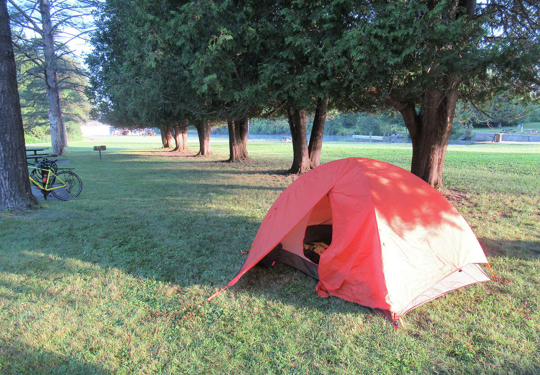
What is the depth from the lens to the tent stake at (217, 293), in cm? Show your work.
Edge pixels: (206, 301), (227, 285)
True size parallel to the image plane: about 29.3 cm
Size in the image = sqrt((227 - 206)^2 + (301 - 285)^2) = 26 px
Focal length: about 320 px
Depth = focal length * true size / size in the image = 320 * 29.3 / 26 = 360.6 cm
